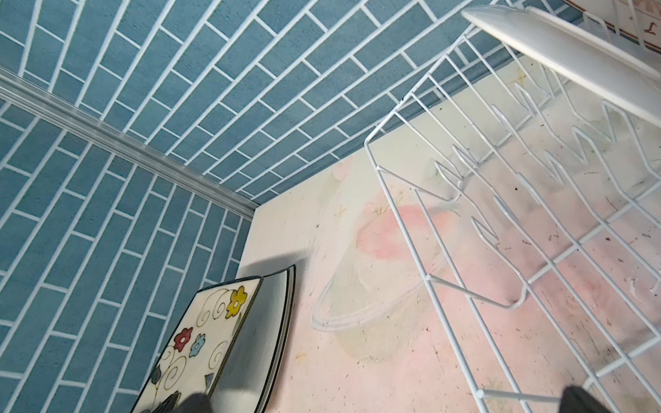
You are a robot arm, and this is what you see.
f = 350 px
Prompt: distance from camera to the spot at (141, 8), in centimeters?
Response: 54.0 cm

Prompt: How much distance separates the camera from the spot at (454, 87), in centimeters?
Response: 52.0 cm

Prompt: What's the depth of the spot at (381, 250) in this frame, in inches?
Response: 19.3 in

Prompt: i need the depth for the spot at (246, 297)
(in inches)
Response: 21.2 in

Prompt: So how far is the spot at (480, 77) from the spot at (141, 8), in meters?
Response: 0.487 m

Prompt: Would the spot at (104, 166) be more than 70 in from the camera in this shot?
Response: no

